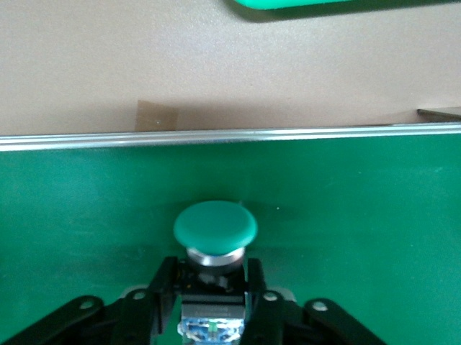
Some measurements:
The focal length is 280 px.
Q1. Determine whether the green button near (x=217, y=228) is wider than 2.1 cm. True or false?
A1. true

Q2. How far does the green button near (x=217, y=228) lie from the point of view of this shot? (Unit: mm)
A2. 136 mm from the camera.

